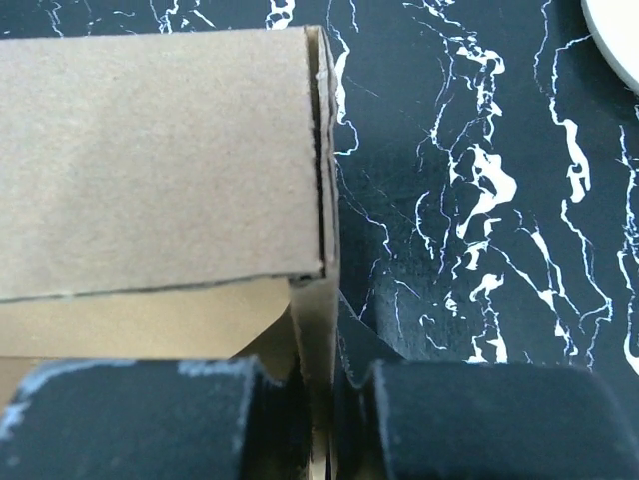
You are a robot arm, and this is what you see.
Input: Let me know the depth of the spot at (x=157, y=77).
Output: The depth is 9.8 cm.
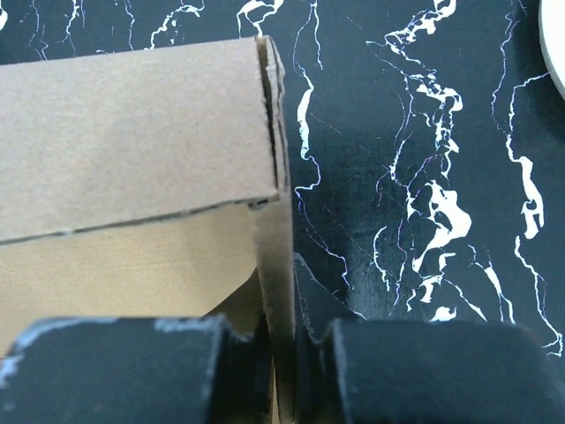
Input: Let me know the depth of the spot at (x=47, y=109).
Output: The depth is 9.2 cm.
